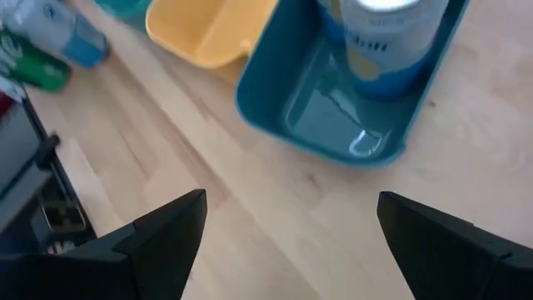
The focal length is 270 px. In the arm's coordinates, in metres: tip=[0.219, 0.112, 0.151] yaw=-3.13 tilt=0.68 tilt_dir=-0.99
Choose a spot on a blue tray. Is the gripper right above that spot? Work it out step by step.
Blue tray: pixel (298, 100)
Spot straight below the gripper: (347, 202)
Error right in the image ≈ -0.045 m
Error up in the image ≈ 0.110 m
Image right, in the arm's axes = (cos(yaw), sin(yaw)) = (cos(-3.13), sin(-3.13)) = (-1.000, -0.012)
Image up, in the arm's axes = (-sin(yaw), cos(yaw)) = (0.012, -1.000)
Move = error right × image right + error up × image up = -0.045 × (-1.000, -0.012) + 0.110 × (0.012, -1.000) = (0.046, -0.109) m
Goal = tip + move = (0.219, 0.112) + (0.046, -0.109) = (0.265, 0.003) m
Length of the move = √(0.046² + (-0.109)²) = 0.118 m
Lined up (within 0.02 m)? 0.118 ≥ 0.02, so no
